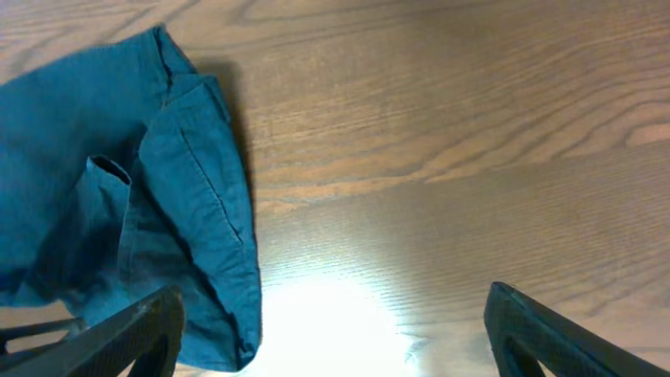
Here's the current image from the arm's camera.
[INFO] left or right from the fingertips to the navy fabric @ (x=127, y=223): left
[INFO] end effector approach offset of the navy fabric @ (x=127, y=223): 23.5 centimeters
